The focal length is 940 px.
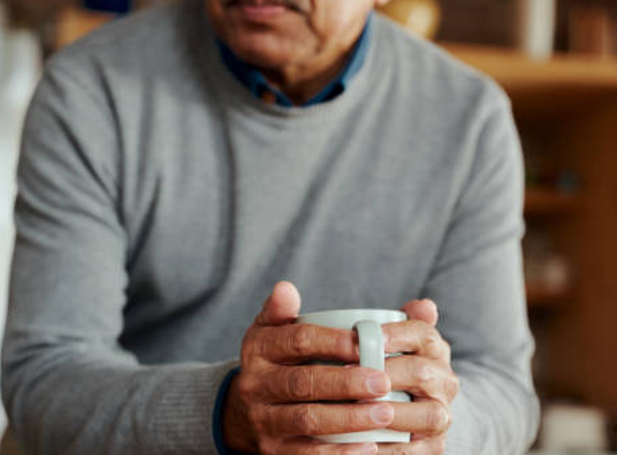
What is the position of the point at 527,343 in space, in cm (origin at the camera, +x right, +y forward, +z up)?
(27, 117, -14)

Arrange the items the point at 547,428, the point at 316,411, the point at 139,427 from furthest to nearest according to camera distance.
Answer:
the point at 547,428
the point at 139,427
the point at 316,411

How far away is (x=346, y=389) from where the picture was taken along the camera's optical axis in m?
0.73

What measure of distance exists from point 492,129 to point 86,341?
60cm

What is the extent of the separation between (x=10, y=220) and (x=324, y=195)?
1626mm

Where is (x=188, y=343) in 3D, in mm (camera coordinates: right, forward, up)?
(-149, 1177, -145)

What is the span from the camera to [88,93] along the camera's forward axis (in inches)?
45.8

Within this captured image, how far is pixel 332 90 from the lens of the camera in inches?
48.9

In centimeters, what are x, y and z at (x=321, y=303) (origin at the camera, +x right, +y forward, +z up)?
(2, 120, -10)

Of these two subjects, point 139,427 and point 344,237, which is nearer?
point 139,427

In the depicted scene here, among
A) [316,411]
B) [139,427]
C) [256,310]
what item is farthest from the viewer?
[256,310]

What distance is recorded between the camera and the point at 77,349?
3.32ft

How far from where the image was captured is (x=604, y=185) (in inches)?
115

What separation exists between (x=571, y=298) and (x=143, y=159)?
7.14 ft

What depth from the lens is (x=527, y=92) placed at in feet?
9.64

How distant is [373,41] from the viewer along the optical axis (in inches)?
51.9

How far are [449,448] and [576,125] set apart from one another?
2468 millimetres

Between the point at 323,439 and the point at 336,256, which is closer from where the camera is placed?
the point at 323,439

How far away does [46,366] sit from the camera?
0.99 m

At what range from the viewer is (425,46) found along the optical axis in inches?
53.9

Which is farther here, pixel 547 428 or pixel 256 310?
pixel 547 428

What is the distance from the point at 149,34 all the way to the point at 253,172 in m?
0.24

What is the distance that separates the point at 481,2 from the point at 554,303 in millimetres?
1090
